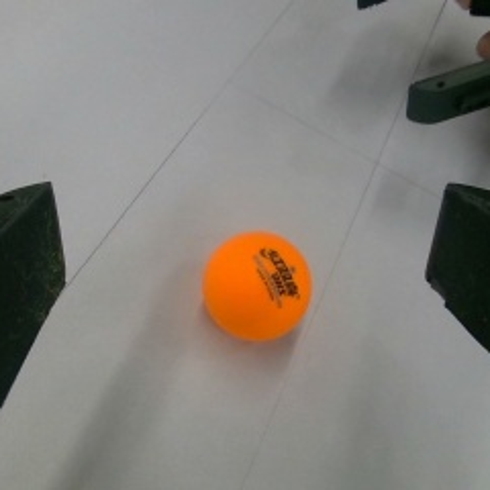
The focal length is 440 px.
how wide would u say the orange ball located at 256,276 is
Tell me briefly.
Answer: My estimate is 0.038 m.
